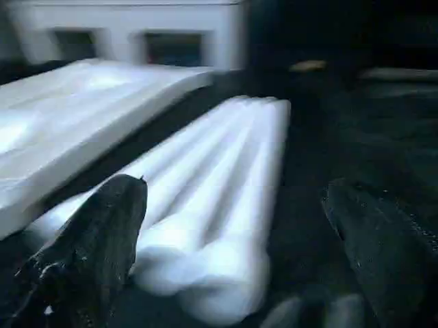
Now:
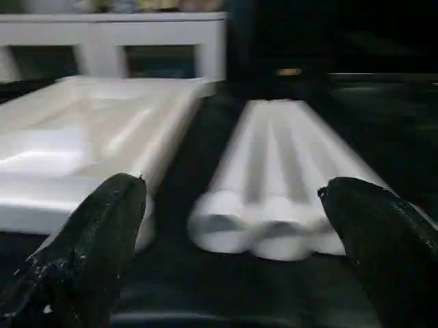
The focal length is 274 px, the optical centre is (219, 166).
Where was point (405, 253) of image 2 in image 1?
on the gripper
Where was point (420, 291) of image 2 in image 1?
on the gripper
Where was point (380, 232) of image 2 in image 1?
on the gripper
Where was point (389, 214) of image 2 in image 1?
on the gripper
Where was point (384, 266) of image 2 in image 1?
on the gripper
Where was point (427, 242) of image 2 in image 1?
on the gripper
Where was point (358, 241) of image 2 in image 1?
on the gripper
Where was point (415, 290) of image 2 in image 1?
on the gripper
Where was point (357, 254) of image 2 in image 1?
on the gripper
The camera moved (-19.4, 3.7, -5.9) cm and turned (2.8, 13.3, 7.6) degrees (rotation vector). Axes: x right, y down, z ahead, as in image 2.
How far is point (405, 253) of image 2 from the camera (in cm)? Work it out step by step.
Match in image 1: it moves with the camera, so can't triangulate
Depth ≈ 6.4 cm
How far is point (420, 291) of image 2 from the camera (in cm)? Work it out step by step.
Match in image 1: it moves with the camera, so can't triangulate
Depth ≈ 6.0 cm
